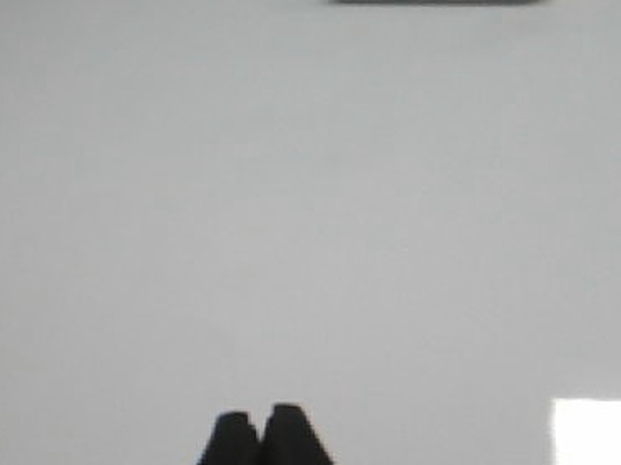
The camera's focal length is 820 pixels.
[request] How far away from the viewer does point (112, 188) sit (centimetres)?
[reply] approx. 42.3 cm
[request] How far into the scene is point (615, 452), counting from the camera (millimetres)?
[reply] approx. 260 mm
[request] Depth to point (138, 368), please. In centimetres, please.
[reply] approx. 33.9 cm
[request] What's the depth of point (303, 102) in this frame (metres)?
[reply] approx. 0.421 m
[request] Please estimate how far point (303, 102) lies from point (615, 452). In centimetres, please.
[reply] approx. 23.1 cm
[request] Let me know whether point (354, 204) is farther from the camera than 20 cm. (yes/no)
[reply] yes
